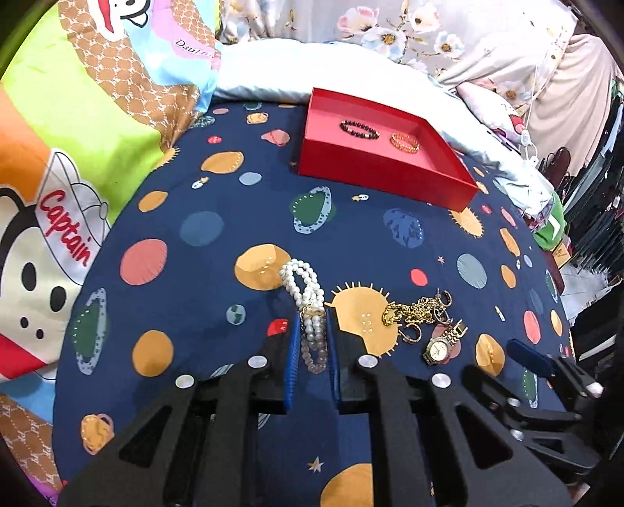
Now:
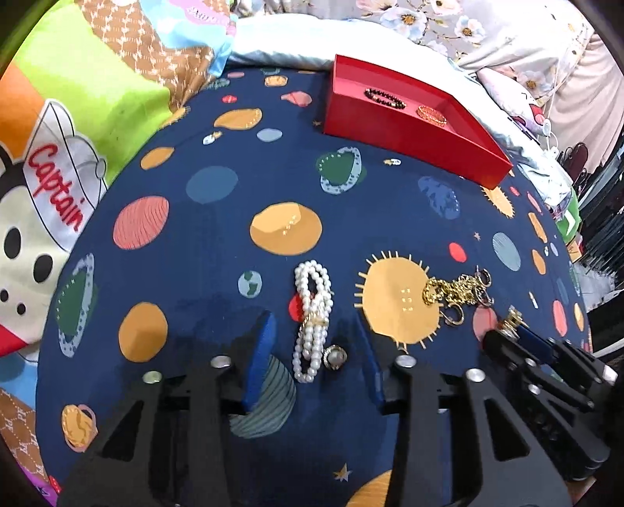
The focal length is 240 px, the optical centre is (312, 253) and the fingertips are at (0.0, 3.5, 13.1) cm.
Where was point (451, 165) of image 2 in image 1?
[418, 194]
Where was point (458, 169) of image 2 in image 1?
[425, 197]
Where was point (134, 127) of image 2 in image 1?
[130, 170]
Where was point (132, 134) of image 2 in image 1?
[128, 177]
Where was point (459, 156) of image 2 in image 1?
[425, 185]
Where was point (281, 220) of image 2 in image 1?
[260, 261]
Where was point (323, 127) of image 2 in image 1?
[298, 168]
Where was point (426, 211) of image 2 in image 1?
[390, 243]
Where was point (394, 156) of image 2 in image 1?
[363, 191]
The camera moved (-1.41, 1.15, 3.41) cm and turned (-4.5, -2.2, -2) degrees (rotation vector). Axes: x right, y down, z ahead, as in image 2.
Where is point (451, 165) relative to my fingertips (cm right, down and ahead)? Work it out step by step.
Match in image 1: (418, 194)
Lens distortion: too large to triangulate
Depth by eye: about 23.2 cm
Right of the camera: about 16.1 cm
Down from the camera: about -10.3 cm
From the fingertips = (right, down, depth) - fingertips = (16.1, -10.3, 23.2) - (0.0, 3.5, 13.1) = (16.1, -13.8, 10.1) cm
Would closing now pinch that exact spot? no
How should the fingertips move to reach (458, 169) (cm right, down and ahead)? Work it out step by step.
Match in image 1: (425, 197)
Lens distortion: too large to triangulate
Depth by eye: about 23.4 cm
Right of the camera: about 17.3 cm
Down from the camera: about -10.0 cm
From the fingertips = (right, down, depth) - fingertips = (17.3, -10.0, 23.4) - (0.0, 3.5, 13.1) = (17.3, -13.5, 10.3) cm
Would closing now pinch that exact spot? no
